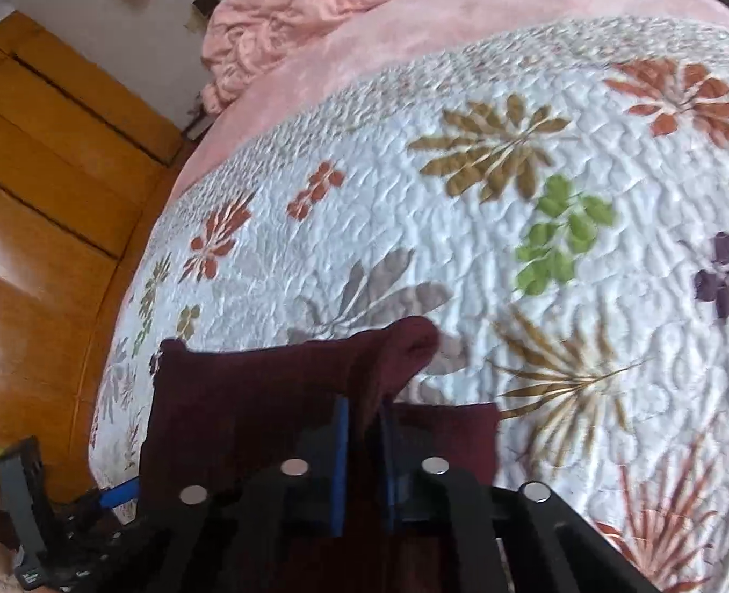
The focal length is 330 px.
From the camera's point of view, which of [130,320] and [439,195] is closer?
[439,195]

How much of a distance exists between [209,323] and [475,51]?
47.0cm

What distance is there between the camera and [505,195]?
21.1 cm

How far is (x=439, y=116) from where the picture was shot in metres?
0.288

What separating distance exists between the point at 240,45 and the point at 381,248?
3.742 ft

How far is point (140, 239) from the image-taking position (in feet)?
4.912

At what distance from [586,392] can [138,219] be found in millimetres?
1991

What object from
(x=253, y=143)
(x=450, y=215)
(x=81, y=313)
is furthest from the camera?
(x=81, y=313)

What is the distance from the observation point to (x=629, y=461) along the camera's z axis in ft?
0.343

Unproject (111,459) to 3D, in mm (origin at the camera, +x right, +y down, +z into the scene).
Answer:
(-459, 284, 410)

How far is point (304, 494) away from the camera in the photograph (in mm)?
69

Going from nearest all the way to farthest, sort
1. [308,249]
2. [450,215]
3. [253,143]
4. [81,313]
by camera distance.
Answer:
[450,215] → [308,249] → [253,143] → [81,313]

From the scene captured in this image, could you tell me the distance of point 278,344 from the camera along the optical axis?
27.3 centimetres

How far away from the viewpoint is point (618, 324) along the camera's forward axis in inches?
5.42

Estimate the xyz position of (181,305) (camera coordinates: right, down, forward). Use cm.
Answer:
(-26.3, 1.0, 42.6)

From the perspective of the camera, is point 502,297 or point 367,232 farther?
point 367,232

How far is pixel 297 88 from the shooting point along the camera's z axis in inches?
23.44

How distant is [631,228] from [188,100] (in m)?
2.296

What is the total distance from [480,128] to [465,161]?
0.043 meters

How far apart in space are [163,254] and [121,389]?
0.285m

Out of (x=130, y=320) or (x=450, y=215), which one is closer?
(x=450, y=215)

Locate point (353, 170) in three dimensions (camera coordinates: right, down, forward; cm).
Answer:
(-1.1, -12.9, 32.1)

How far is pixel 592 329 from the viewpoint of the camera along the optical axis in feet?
0.477
